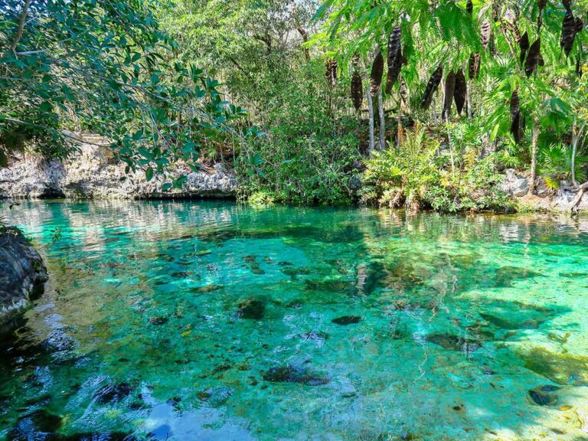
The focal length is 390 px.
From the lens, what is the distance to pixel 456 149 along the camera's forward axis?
15.5 metres

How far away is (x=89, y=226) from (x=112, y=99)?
37.9ft

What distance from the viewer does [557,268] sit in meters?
7.05

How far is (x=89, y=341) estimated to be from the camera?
180 inches

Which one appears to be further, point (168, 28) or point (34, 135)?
point (168, 28)

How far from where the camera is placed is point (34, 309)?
18.4 feet

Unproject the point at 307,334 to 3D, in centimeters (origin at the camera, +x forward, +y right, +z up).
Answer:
(466, 16, -137)

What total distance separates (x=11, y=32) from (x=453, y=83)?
4.40 metres

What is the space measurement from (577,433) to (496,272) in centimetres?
448

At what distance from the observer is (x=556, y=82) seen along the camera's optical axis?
1428 cm

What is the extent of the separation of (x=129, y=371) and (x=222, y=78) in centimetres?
2132

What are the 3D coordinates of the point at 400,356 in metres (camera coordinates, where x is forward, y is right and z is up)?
(4.06, 1.11, -1.41)

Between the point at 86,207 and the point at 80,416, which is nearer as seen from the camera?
the point at 80,416

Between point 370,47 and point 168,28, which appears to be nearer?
point 370,47

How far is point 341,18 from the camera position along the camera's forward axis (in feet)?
9.78

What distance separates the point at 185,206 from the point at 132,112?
1668 centimetres

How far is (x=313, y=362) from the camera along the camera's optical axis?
4.00 meters

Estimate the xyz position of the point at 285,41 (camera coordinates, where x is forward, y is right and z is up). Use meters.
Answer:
(22.33, -0.46, 10.24)

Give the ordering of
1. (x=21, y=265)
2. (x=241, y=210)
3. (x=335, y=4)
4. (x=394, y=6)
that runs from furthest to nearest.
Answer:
(x=241, y=210)
(x=21, y=265)
(x=335, y=4)
(x=394, y=6)

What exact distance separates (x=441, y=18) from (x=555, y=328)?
395 cm

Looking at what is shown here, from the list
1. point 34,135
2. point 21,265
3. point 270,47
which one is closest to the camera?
point 21,265

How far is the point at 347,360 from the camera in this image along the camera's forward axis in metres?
4.02

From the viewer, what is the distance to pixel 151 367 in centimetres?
397
